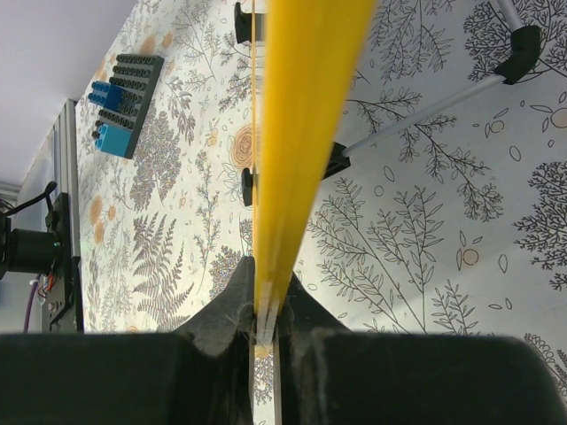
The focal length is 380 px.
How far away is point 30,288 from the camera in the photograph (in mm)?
649

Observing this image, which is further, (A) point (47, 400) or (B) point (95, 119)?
(B) point (95, 119)

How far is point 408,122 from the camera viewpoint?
214mm

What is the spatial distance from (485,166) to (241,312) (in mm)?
154

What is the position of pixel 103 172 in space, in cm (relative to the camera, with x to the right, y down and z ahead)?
(-24.8, -5.5, 51.5)

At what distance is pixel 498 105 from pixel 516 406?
7.57 inches

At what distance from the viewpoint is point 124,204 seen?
0.45 meters

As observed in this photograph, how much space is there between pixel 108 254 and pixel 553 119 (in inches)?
17.61

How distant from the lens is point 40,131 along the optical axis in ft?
2.40

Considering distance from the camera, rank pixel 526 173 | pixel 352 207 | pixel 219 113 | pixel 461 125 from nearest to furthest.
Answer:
pixel 526 173
pixel 461 125
pixel 352 207
pixel 219 113

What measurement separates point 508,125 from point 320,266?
127 millimetres

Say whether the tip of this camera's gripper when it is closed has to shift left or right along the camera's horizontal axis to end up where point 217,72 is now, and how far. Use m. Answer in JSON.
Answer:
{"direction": "left", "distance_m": 0.056}

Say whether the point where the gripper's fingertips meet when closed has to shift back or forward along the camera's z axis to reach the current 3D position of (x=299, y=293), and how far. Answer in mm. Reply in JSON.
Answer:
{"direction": "back", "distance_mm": 46}

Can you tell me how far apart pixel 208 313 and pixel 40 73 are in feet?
2.39

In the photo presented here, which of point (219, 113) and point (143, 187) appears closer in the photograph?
point (219, 113)

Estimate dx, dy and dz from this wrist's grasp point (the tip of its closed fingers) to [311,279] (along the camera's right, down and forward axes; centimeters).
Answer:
(2.4, 2.3, 9.7)

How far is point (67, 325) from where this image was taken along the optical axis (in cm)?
49.9

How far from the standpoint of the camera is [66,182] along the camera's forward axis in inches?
24.33

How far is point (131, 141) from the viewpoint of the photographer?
17.83 inches

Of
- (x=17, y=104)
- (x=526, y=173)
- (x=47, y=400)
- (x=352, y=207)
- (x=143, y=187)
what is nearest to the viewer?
(x=47, y=400)

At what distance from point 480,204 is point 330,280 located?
0.09 metres

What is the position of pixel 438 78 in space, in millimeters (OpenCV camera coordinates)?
(85, -74, 213)

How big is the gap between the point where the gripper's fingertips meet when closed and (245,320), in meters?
0.06

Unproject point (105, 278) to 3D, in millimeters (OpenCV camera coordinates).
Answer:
(-214, 79, 450)

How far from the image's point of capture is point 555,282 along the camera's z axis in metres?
0.16

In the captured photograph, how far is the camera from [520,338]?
16.6 centimetres

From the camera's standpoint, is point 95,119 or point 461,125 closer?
point 461,125
